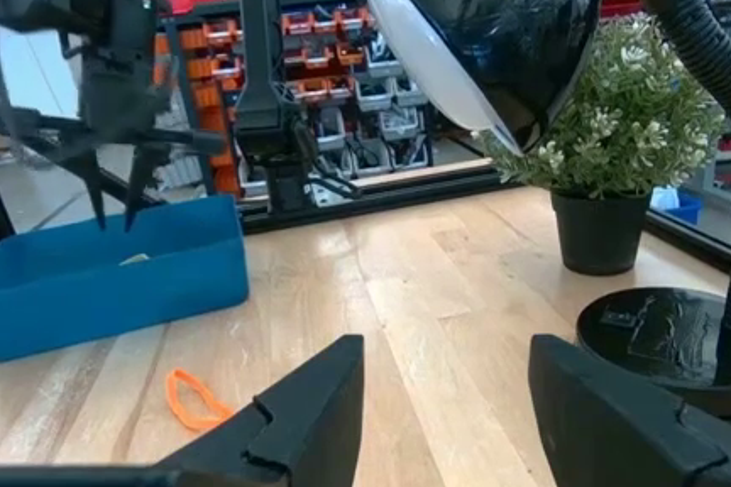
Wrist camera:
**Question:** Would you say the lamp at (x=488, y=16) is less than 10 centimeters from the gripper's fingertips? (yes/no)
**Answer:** No

